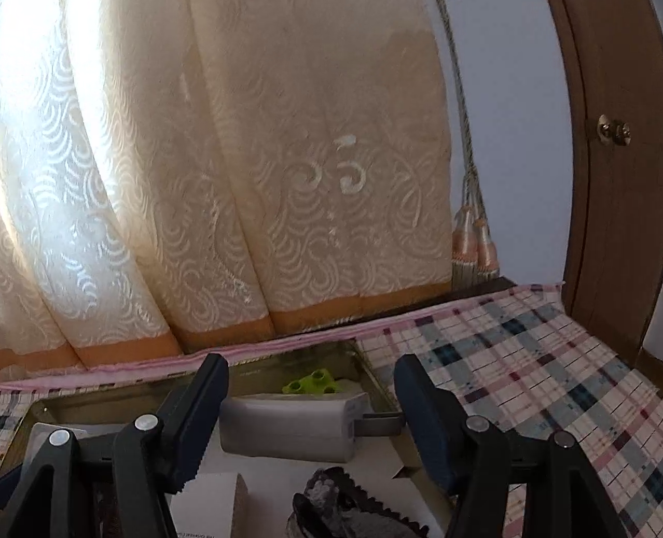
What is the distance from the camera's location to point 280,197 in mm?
261

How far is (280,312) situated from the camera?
1.035ft

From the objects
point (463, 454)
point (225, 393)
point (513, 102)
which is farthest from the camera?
point (513, 102)

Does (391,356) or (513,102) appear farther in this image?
(513,102)

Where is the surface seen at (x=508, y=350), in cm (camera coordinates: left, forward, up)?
(-16.2, 25.2, -7.2)

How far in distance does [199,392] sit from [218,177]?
0.200m

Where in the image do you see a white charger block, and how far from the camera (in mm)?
(287, 427), 92 mm

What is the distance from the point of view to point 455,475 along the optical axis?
6.0 centimetres

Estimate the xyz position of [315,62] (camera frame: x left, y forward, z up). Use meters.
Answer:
(0.010, 0.216, 0.165)

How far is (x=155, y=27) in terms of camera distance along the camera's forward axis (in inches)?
6.77

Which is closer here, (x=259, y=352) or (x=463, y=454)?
(x=463, y=454)

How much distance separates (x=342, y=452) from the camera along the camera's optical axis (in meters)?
0.088

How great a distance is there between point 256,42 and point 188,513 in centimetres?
31.7

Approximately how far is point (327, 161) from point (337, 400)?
207 mm

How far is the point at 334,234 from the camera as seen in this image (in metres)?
0.288

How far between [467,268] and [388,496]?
0.954 feet

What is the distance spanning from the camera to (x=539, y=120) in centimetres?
36.8

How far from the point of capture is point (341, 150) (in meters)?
0.254

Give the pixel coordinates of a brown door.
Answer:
[618, 126]
